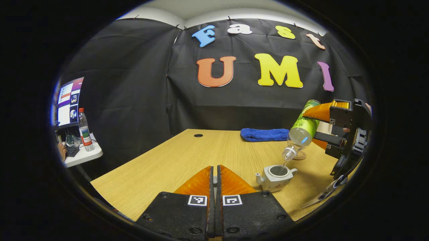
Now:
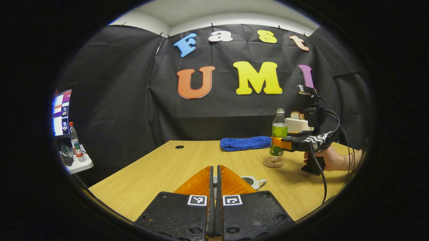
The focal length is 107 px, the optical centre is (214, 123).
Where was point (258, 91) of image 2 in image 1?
[279, 83]
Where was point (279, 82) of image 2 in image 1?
[299, 76]
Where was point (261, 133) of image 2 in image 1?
[281, 126]
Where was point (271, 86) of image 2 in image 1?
[292, 79]
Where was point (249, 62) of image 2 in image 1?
[270, 54]
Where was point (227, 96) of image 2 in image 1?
[248, 86]
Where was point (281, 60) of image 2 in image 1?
[300, 55]
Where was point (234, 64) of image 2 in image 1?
[256, 55]
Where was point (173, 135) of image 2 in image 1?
[191, 123]
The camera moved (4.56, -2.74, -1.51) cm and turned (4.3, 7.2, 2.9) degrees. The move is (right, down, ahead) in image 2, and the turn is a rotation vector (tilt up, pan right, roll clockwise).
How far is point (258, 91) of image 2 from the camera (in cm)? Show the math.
Match in image 1: (279, 83)
Lens distortion: too large to triangulate
Depth by eye: about 64.4 cm
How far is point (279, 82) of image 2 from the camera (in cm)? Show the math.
Match in image 1: (299, 76)
Lens distortion: too large to triangulate
Depth by eye: about 59.5 cm
